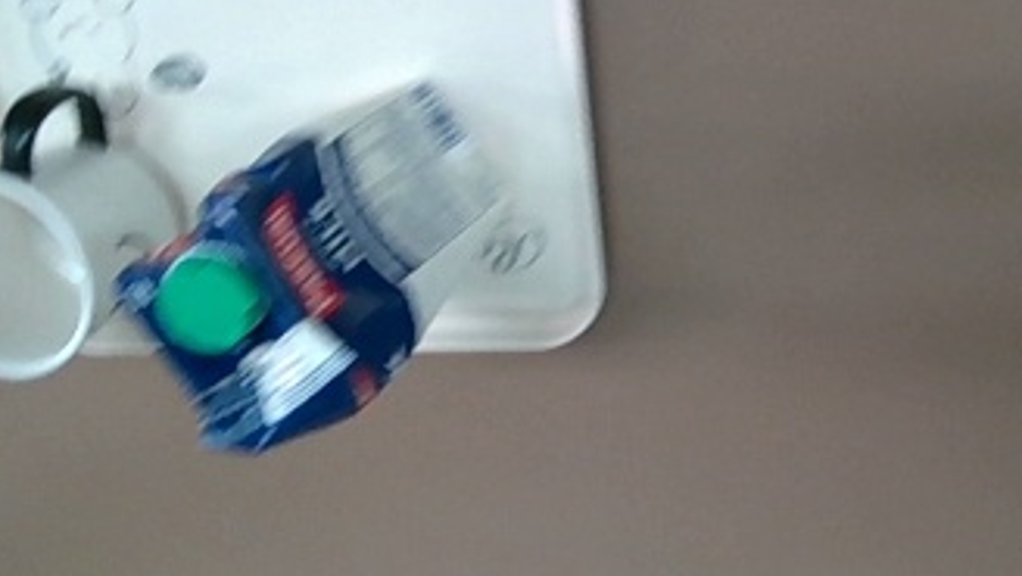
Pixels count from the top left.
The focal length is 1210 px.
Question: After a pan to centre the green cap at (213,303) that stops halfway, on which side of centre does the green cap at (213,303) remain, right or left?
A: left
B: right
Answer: A: left

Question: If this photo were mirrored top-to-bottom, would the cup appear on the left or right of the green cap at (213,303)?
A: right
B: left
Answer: B: left

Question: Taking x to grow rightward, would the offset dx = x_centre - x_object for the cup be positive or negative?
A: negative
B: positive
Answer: B: positive

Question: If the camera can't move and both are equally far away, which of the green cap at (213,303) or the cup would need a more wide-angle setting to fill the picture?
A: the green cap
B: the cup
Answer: B: the cup

